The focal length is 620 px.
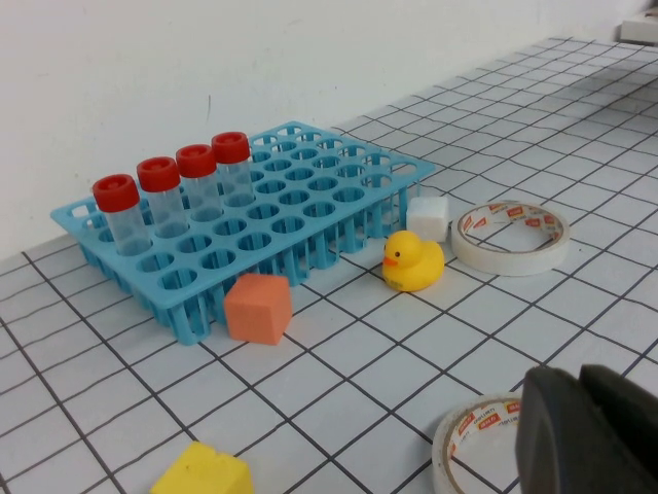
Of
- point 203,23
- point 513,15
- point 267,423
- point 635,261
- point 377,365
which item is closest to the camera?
point 267,423

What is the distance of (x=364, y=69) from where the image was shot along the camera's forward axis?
2.658 feet

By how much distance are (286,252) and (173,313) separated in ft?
0.32

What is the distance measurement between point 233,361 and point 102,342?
0.10m

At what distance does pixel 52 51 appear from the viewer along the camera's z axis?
0.54m

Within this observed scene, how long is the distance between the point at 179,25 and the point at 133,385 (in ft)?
1.21

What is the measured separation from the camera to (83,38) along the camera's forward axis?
556mm

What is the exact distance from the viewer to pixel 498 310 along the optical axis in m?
0.45

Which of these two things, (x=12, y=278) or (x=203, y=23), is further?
(x=203, y=23)

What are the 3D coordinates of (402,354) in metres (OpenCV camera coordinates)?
(0.047, 0.069, 0.418)

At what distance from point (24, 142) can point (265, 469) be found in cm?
37.7

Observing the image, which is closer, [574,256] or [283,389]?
[283,389]

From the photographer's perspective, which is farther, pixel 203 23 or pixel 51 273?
pixel 203 23

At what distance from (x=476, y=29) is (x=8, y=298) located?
0.76m

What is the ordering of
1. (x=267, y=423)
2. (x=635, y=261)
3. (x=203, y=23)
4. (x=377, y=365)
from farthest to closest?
(x=203, y=23) → (x=635, y=261) → (x=377, y=365) → (x=267, y=423)

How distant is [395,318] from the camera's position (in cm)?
45.3

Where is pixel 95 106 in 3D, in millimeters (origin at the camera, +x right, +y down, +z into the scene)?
(-219, -134, 581)

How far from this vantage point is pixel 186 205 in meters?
0.52

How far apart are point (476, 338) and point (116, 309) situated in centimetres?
27.4

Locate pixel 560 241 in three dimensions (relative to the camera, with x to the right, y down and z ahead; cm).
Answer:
(17.9, -0.8, 49.3)

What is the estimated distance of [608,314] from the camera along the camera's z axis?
0.44 metres

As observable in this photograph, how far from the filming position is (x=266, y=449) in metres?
0.36

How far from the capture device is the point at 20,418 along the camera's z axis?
1.298 feet
